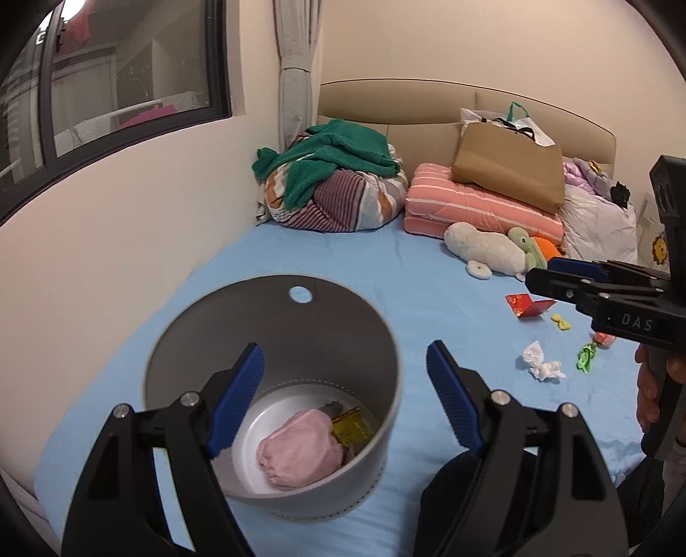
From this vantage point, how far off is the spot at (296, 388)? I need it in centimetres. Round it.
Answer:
41 cm.
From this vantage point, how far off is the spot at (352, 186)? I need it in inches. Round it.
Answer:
34 in.
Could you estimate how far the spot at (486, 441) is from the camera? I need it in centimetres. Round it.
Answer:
6 cm.
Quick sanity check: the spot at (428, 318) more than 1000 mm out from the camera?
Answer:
No.
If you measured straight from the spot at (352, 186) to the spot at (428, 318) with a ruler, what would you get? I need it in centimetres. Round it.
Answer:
52 cm.
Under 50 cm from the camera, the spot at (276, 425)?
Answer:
Yes.
